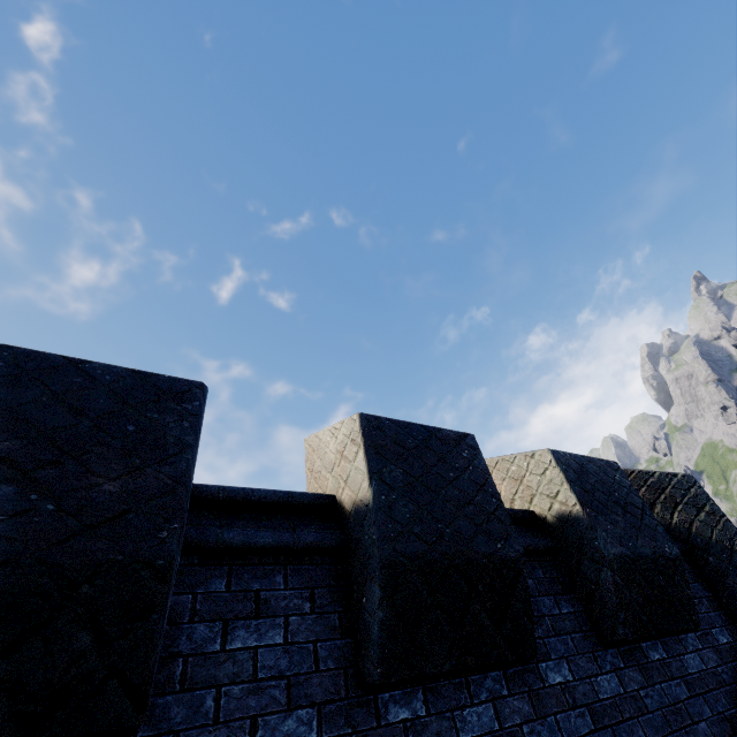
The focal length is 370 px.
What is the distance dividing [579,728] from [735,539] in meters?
4.11

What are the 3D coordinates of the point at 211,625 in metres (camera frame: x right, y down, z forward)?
(-0.91, 1.49, 2.14)

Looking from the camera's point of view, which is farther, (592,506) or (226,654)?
(592,506)

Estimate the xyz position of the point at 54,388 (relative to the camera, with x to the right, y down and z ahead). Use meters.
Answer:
(-1.79, 0.11, 2.10)

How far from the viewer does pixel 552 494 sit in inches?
161

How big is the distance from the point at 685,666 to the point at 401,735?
11.2 feet

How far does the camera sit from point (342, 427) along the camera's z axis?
11.0ft

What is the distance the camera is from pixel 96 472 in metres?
1.92

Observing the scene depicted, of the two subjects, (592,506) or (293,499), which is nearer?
(293,499)

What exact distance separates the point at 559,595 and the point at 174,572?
346 cm

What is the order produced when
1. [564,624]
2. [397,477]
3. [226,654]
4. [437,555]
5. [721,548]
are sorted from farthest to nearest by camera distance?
[721,548] → [564,624] → [397,477] → [437,555] → [226,654]

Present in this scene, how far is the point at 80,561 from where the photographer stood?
1.67m

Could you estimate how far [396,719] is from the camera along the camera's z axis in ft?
7.41

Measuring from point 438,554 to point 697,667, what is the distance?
3557 millimetres

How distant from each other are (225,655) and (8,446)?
1.59 metres

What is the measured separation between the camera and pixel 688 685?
139 inches

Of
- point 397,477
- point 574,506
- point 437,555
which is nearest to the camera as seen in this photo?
point 437,555

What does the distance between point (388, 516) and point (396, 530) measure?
0.10 m

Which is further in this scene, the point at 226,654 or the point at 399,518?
the point at 399,518

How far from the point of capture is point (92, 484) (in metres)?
1.87

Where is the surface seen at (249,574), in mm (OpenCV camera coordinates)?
(-779, 1343, 2408)

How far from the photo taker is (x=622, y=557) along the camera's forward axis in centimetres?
355

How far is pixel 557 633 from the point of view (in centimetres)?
323
